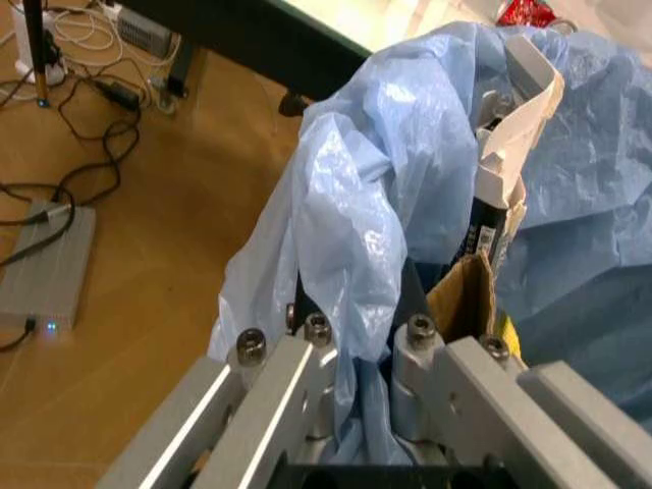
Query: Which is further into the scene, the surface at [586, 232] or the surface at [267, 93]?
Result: the surface at [267, 93]
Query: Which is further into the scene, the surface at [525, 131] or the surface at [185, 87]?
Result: the surface at [185, 87]
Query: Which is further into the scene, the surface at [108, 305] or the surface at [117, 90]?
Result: the surface at [117, 90]
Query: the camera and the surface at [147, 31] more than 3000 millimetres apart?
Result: no
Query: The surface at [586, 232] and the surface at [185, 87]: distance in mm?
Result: about 1264 millimetres
